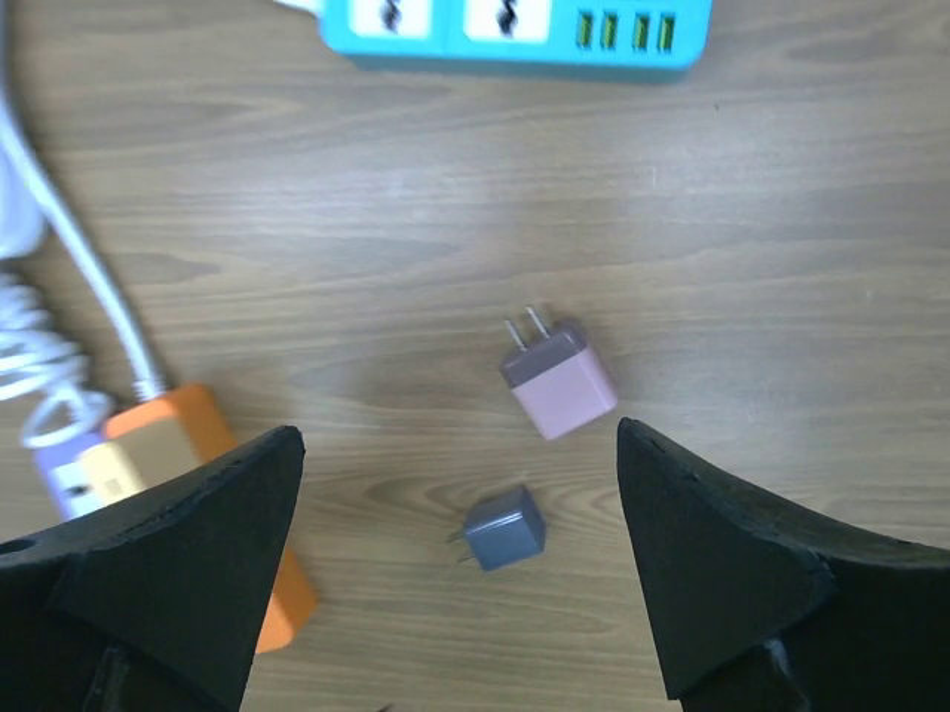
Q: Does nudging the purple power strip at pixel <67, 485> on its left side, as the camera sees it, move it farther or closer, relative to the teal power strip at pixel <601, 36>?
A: closer
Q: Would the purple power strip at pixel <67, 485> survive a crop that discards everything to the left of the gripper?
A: no
